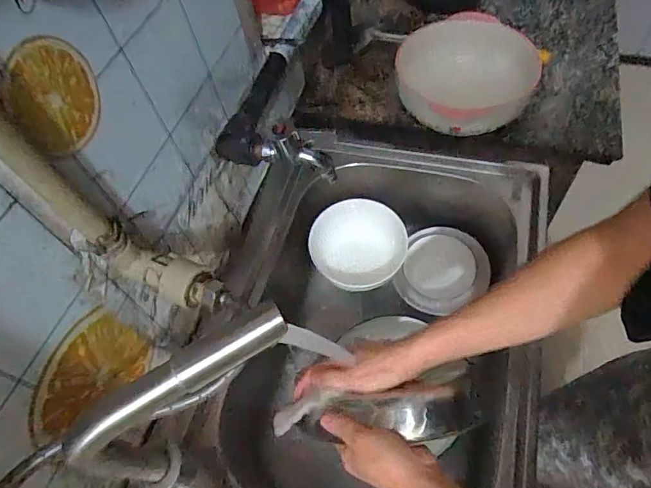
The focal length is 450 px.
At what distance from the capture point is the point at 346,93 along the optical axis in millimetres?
725

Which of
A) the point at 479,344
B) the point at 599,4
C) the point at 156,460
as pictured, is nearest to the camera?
the point at 156,460

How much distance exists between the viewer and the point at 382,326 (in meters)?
0.688

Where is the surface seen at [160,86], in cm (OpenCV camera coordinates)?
(-14.7, -14.1, 41.2)

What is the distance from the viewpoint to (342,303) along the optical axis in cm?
72.7

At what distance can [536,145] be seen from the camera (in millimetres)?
636

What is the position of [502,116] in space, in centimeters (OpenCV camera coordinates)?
(24.3, -17.5, 59.5)

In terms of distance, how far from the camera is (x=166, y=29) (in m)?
0.403

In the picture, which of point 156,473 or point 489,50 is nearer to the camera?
point 156,473

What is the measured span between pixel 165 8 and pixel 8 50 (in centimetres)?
15.6

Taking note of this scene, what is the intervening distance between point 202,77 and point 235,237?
0.211 meters

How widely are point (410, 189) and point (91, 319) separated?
0.518 metres

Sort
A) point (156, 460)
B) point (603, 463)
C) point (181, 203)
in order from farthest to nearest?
point (603, 463)
point (181, 203)
point (156, 460)

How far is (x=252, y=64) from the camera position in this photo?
1.806 ft

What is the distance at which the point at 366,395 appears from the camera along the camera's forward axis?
43.5cm

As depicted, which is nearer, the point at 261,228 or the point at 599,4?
the point at 261,228

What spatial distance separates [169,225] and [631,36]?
180.1 centimetres

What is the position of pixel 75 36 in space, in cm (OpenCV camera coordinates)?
(-17.1, -14.3, 32.0)

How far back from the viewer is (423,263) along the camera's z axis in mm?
711

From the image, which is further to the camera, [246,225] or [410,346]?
[246,225]

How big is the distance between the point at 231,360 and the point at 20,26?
23.9 cm

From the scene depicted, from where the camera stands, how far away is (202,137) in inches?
19.07

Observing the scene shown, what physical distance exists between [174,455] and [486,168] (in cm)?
51.7
